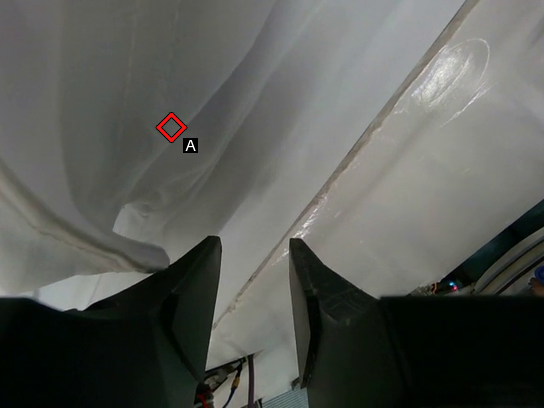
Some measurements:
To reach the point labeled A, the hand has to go left.
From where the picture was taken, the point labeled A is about twelve centimetres away.
